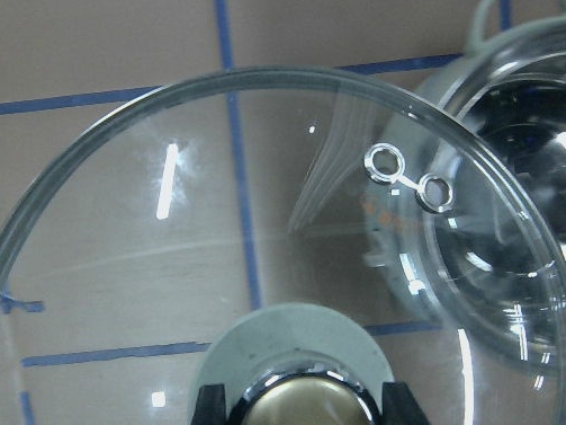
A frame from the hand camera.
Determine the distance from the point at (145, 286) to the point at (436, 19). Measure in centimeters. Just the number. 34.2
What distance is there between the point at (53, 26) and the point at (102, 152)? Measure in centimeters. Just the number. 31.3
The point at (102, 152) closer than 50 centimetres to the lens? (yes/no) yes
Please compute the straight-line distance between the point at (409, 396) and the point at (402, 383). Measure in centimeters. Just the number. 0.9
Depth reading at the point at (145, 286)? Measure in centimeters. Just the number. 43.7
